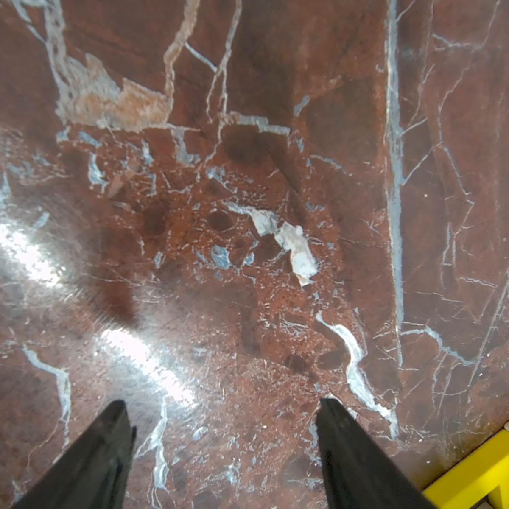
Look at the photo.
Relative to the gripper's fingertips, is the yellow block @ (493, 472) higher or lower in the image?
Lower.
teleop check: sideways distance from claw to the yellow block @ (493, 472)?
212 millimeters right.
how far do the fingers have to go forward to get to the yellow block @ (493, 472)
64 millimeters.
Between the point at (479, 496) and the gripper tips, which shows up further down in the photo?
The point at (479, 496).
